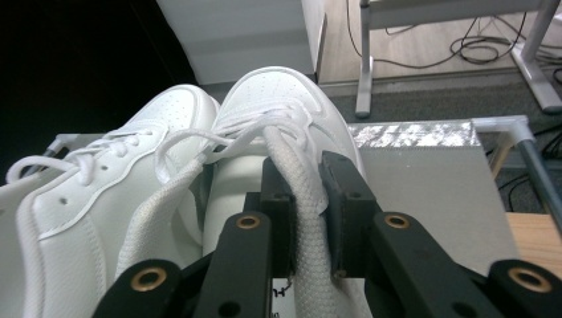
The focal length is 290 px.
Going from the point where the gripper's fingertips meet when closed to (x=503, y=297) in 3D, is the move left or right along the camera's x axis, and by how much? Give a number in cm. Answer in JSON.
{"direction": "right", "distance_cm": 3.3}

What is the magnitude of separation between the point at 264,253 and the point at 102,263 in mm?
122

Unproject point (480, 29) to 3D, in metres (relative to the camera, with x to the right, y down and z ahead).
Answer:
(1.176, -0.760, 1.670)

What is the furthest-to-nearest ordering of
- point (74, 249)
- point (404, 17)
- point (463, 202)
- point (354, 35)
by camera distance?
point (354, 35) → point (404, 17) → point (463, 202) → point (74, 249)

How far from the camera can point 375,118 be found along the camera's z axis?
139.8 centimetres

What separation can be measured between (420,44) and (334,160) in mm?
1936

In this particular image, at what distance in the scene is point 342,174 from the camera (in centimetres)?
9.0

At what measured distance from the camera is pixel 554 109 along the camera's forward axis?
3.956 feet

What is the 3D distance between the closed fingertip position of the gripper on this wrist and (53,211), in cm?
11.2

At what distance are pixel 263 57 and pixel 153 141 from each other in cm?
154.0

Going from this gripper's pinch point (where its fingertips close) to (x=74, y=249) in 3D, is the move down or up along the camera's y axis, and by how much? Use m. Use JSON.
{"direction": "down", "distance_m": 0.033}

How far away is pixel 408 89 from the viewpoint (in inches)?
58.37

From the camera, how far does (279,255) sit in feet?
0.261

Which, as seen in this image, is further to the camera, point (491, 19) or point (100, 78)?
point (491, 19)

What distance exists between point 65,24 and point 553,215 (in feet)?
4.717

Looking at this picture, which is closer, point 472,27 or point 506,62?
point 506,62

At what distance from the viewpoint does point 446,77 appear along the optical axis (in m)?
1.480

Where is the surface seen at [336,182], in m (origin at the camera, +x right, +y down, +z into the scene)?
(0.017, 0.007, 0.085)

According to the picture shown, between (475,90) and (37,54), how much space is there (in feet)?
5.997

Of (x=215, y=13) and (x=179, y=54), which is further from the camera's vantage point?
(x=179, y=54)

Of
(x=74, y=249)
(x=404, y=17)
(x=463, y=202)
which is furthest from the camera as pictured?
(x=404, y=17)

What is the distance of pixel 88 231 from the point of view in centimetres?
13.7

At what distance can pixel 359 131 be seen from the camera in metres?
0.246

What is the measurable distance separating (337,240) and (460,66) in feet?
5.856

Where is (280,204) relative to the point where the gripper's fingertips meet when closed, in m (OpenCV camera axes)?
(-0.009, 0.004, -0.034)

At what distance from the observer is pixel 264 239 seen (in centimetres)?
6.6

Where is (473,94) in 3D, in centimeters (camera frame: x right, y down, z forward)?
(92.7, -31.0, 136.3)
